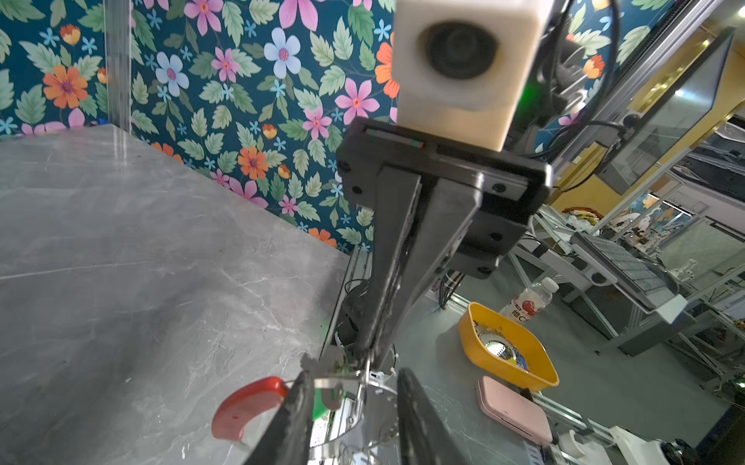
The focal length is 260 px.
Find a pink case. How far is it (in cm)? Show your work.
Pixel: (503, 404)
Edge pixels: (477, 390), (550, 432)
Size in the image = sqrt((550 - 477)^2 + (432 - 390)^2) = 84 px
Real size ≈ 17.1 cm
Distance from the camera = focal length * real size / size in the image = 260 * 17.1 / 84 = 52.9 cm
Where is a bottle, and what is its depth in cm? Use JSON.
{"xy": [534, 297], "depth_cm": 74.2}
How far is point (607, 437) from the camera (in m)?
0.647
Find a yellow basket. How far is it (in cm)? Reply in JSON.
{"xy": [541, 378], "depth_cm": 60.6}
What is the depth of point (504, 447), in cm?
51.1
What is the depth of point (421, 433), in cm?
6.4
